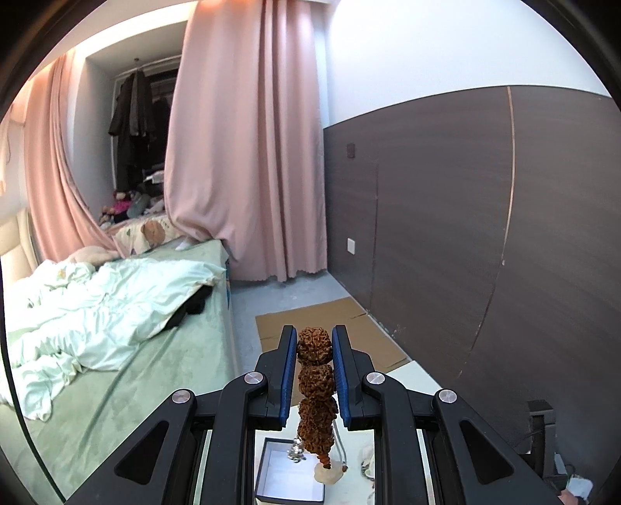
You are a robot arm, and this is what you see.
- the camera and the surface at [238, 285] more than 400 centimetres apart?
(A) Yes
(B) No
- (B) No
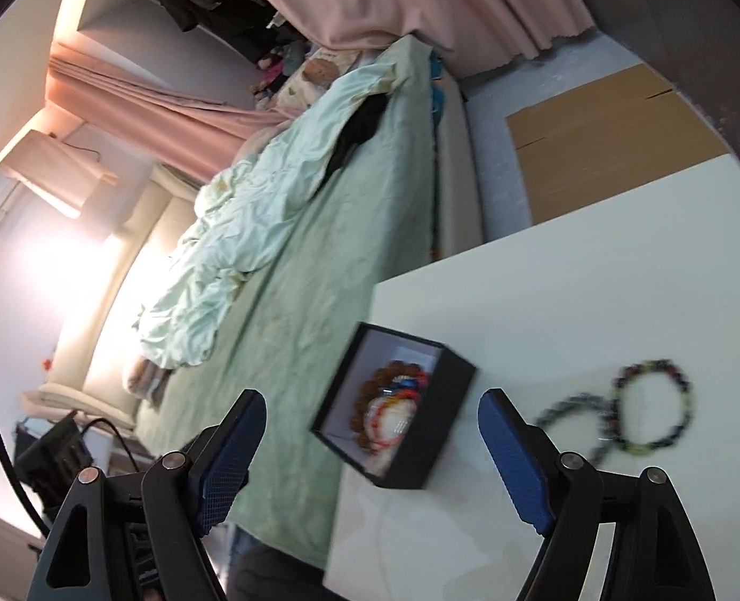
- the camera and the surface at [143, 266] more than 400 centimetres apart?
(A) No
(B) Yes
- (A) No
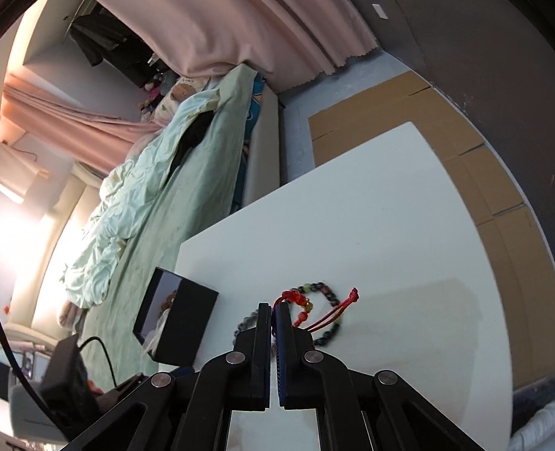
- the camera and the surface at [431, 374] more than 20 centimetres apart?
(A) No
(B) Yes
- (A) No
